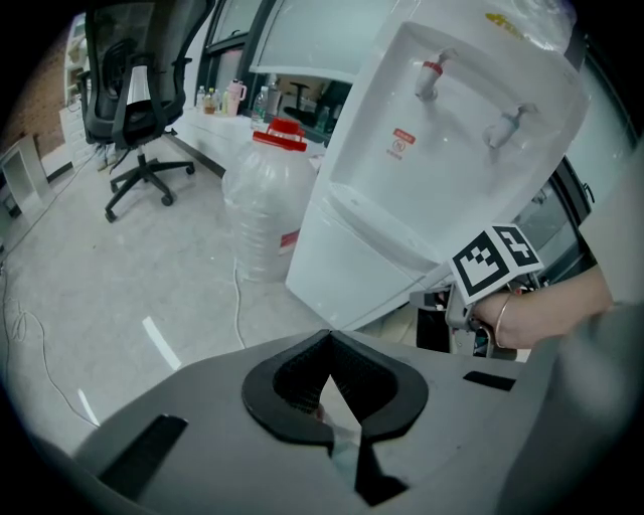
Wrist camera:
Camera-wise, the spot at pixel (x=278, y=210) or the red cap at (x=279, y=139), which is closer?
red cap at (x=279, y=139)
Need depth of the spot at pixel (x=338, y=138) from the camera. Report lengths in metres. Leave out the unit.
0.206
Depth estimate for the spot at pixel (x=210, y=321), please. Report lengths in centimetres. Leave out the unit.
41.3
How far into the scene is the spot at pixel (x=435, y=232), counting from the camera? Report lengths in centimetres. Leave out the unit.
21.9
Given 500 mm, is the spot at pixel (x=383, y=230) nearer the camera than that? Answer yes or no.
yes
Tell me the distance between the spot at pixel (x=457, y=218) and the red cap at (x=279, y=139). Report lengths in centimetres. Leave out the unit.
33.6
